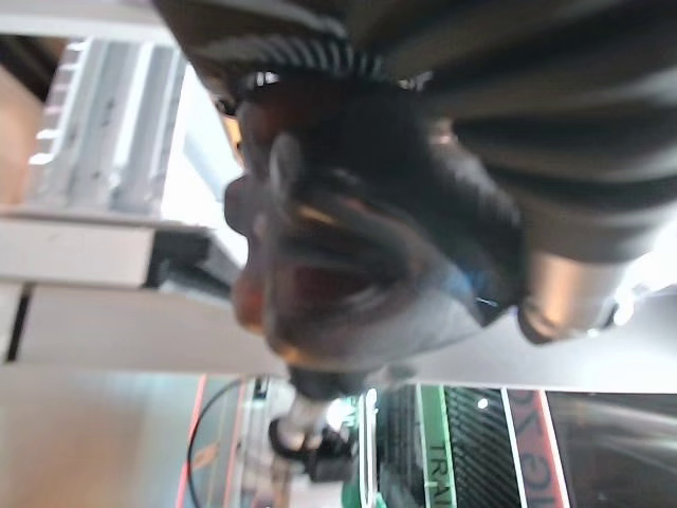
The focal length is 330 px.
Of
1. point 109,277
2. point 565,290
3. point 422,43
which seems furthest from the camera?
point 109,277

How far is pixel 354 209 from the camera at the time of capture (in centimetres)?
6.8

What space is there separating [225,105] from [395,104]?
0.046 metres

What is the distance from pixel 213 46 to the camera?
0.066m

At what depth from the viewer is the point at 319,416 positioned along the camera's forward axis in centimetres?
25.0

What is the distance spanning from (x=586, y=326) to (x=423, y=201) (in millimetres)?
47

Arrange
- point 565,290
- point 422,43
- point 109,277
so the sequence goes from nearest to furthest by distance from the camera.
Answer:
point 422,43, point 565,290, point 109,277

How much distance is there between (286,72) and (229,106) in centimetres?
2.2

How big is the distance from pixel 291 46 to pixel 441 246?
0.166ft

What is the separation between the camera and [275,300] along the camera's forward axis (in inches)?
3.04

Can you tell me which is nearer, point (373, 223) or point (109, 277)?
point (373, 223)

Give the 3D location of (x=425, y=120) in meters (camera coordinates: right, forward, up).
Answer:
(0.016, 0.064, 0.029)

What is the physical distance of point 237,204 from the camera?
0.293 ft

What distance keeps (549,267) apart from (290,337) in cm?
5.7

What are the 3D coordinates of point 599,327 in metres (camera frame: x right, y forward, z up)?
(0.058, 0.076, -0.012)

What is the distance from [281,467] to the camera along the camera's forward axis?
0.803ft

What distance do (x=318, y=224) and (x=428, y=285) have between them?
29 millimetres

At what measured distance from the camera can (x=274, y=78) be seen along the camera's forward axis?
2.81 inches

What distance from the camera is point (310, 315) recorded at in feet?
0.245

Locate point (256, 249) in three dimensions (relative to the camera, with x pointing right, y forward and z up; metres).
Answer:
(-0.022, 0.083, 0.006)

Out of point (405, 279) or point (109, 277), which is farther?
point (109, 277)

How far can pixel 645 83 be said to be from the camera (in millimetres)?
38

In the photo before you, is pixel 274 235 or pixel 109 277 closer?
pixel 274 235
